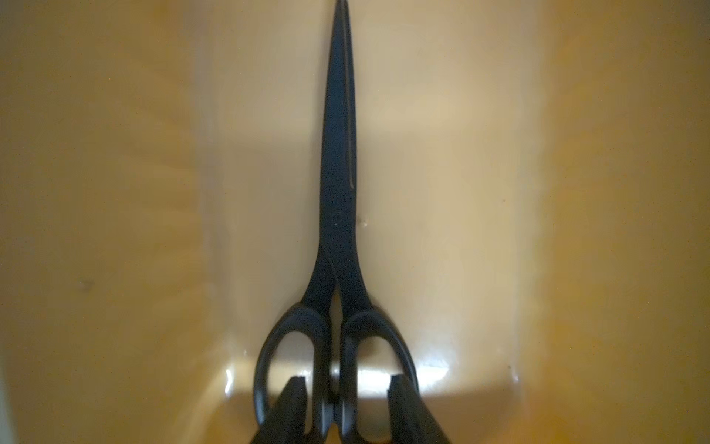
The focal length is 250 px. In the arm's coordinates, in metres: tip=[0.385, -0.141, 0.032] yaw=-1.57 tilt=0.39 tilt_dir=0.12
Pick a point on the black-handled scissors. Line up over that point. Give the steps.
Black-handled scissors: at (307, 318)
Going straight down, the gripper lands at: (349, 359)
Offset right in the picture: about -0.018 m
Offset up in the picture: about 0.017 m
Picture right, in the arm's axes = (cos(yaw), sin(yaw)) = (cos(-1.57), sin(-1.57)) = (0.001, -1.000)
Picture up, in the arm's axes = (-sin(yaw), cos(yaw)) = (1.000, 0.001)
Move = offset right * picture right + offset up * picture up = -0.018 * (0.001, -1.000) + 0.017 * (1.000, 0.001) = (0.017, 0.018) m
New position = tip + move = (0.385, -0.141) + (0.017, 0.018) = (0.402, -0.123) m
Length of the move = sqrt(0.017^2 + 0.018^2) = 0.025 m
Lined up before moving (within 0.02 m)? 0.025 >= 0.02, so no
